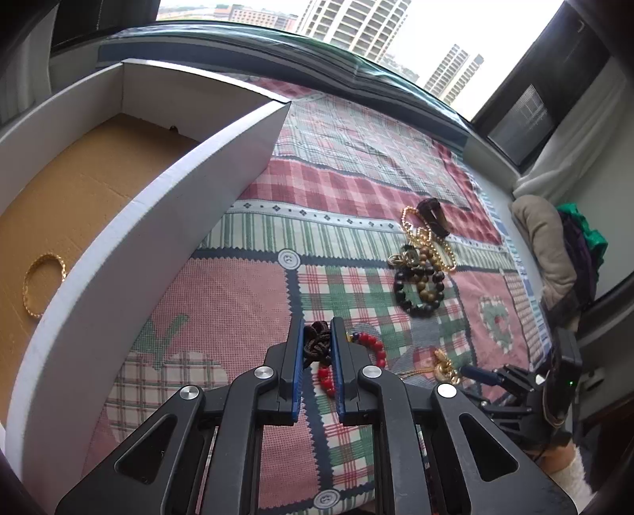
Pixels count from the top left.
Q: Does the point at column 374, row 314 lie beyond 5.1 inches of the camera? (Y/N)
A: Y
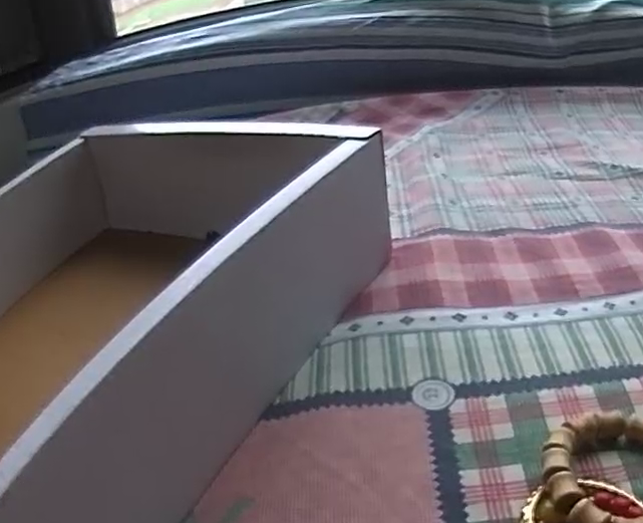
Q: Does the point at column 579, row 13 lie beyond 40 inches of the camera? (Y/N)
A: N
